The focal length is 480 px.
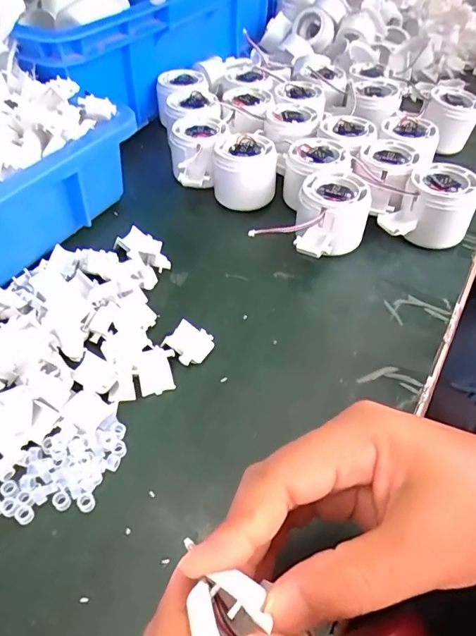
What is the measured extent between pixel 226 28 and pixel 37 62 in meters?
0.293

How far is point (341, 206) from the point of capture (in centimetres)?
37.6

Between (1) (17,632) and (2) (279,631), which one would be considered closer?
(2) (279,631)

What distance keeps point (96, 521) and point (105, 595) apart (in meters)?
0.037

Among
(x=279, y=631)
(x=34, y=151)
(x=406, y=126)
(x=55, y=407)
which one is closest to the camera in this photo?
(x=279, y=631)

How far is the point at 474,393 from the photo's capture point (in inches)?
28.05

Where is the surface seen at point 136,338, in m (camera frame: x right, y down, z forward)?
(-0.071, 0.015, 0.335)

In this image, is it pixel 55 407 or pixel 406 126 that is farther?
pixel 406 126

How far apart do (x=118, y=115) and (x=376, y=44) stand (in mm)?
433

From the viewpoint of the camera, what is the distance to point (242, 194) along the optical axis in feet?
1.449

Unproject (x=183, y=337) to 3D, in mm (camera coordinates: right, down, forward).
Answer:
(-38, 13, 331)

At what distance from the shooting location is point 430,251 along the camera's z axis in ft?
1.365

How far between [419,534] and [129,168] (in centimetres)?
45.5

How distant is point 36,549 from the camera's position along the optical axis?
24.6cm

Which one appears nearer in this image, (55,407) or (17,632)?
(17,632)

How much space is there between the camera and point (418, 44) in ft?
2.133

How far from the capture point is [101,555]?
24.4cm

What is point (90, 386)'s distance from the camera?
0.306m

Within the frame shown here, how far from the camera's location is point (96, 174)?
39.2 centimetres

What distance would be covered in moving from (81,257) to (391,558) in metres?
0.315

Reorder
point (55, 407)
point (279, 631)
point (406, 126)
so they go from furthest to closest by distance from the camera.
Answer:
point (406, 126)
point (55, 407)
point (279, 631)

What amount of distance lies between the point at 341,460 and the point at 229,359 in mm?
164

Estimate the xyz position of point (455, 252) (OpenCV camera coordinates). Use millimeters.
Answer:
(188, -57, 414)
